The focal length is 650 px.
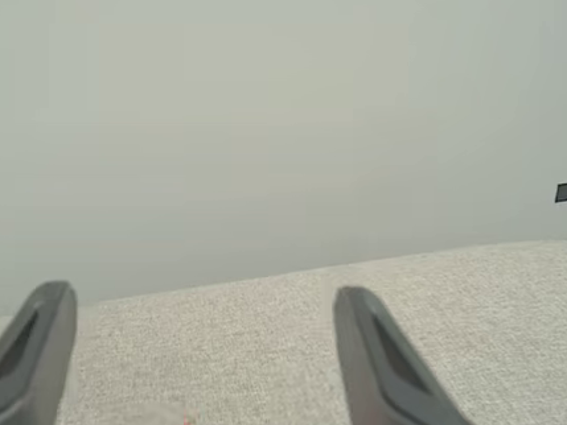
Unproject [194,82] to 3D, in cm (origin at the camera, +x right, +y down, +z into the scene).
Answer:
(-8.0, -11.7, 58.6)

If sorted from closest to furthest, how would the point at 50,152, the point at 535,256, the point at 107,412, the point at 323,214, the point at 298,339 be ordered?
the point at 107,412
the point at 298,339
the point at 535,256
the point at 50,152
the point at 323,214

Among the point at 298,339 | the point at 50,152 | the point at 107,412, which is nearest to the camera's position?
the point at 107,412

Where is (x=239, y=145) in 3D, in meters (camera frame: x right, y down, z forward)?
(-0.042, -0.063, 0.620)

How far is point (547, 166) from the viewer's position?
696 mm

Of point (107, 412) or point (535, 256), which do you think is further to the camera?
point (535, 256)

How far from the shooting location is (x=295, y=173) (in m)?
0.643

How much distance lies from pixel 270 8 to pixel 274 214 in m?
0.196

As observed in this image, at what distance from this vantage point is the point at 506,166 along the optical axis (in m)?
0.686

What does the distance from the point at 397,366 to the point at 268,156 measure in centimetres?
54.3

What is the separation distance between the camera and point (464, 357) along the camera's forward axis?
33.8 cm

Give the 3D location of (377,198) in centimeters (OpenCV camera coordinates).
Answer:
(9.1, -1.3, 67.2)

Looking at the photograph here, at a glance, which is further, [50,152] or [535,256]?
[50,152]

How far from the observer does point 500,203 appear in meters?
0.704

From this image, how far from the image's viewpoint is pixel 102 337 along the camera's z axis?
14.52 inches

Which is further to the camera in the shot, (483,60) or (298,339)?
(483,60)

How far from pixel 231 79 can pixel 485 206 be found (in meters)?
0.295

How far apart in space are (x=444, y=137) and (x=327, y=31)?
0.161 m

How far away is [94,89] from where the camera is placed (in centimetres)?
56.9

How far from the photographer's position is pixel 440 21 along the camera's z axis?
60.8 centimetres

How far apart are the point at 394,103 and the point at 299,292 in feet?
0.928

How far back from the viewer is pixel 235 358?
1.122ft

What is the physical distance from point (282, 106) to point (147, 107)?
124mm
